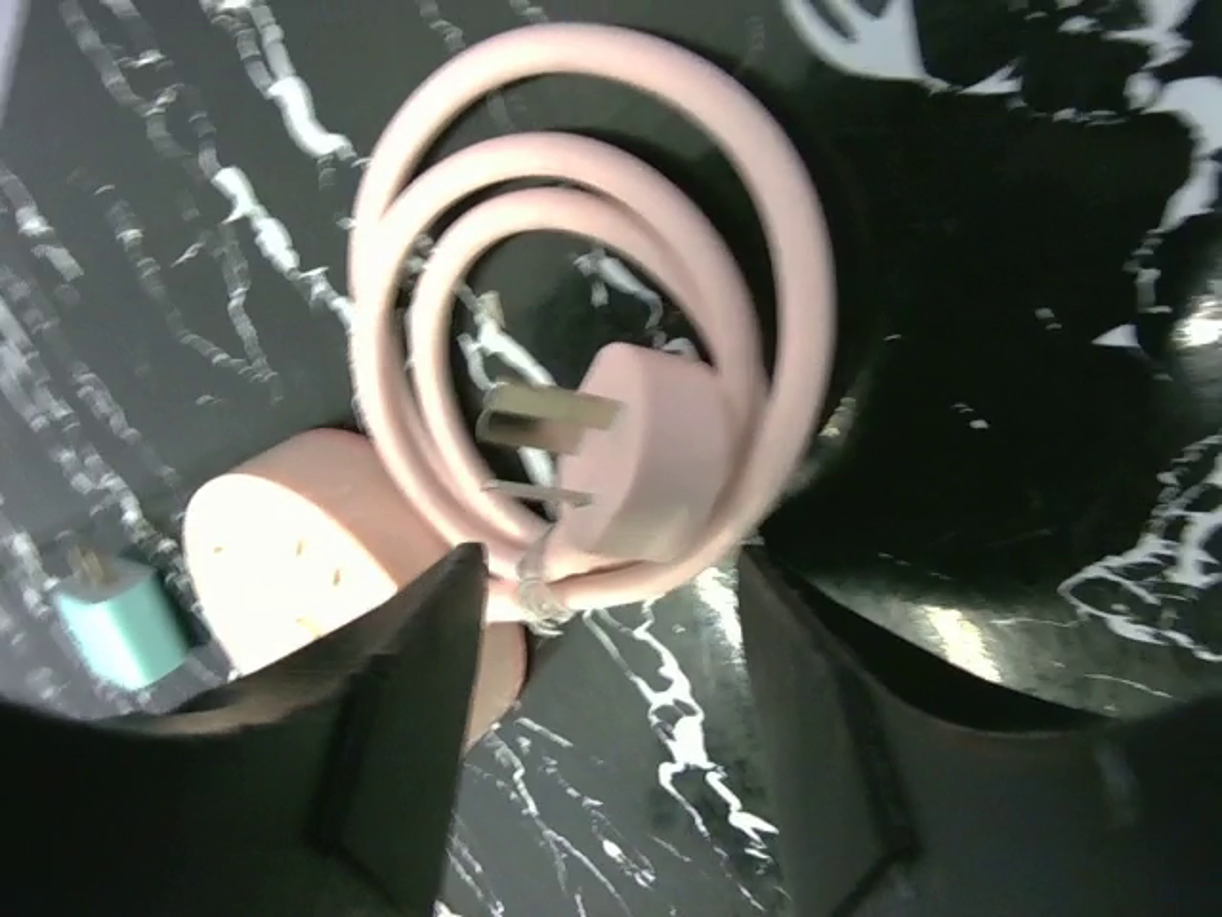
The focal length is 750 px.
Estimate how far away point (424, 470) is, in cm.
17.3
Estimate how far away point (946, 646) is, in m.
0.137
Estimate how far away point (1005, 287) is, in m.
0.108
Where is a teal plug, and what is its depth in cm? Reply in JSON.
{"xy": [111, 602], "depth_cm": 28.8}
